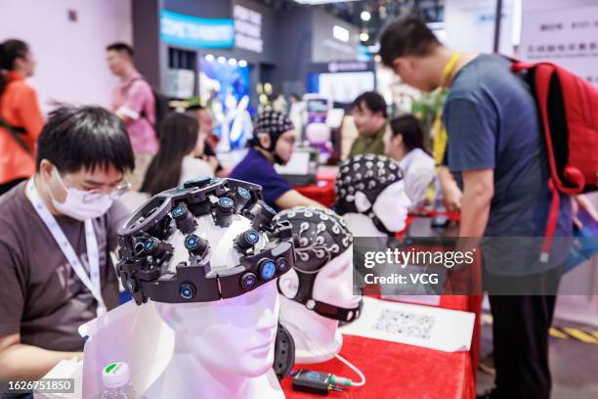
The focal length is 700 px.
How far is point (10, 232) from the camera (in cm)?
151.0
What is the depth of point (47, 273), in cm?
155.7
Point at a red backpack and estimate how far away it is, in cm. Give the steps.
Location: (565, 131)
Edges: (547, 258), (559, 66)
Size in the image = sqrt((559 - 547)^2 + (258 - 66)^2) = 192 px
Actual size: about 50.7 cm
Distance from the camera = focal length * actual size / size in the image = 700 * 50.7 / 192 = 184.8 cm
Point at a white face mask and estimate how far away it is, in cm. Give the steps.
Location: (81, 202)
Edges: (50, 196), (108, 208)
Size in the image = sqrt((108 - 50)^2 + (208 - 196)^2) = 59 px
Actual size: about 13.6 cm
Distance from the camera = focal length * actual size / size in the image = 700 * 13.6 / 59 = 161.4 cm
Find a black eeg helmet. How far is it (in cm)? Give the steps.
Location: (197, 268)
Edges: (121, 256), (289, 229)
Size in the image = sqrt((289 - 121)^2 + (256 - 229)^2) = 170 px
Actual size: about 26.8 cm
Distance from the camera = focal length * actual size / size in the image = 700 * 26.8 / 170 = 110.4 cm
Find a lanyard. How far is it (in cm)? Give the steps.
Location: (69, 249)
Edges: (28, 181), (106, 309)
Size in the image = sqrt((106 - 28)^2 + (309 - 181)^2) = 150 px
Actual size: about 34.3 cm
Distance from the camera = focal length * actual size / size in the image = 700 * 34.3 / 150 = 160.1 cm
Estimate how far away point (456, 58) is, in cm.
194.8
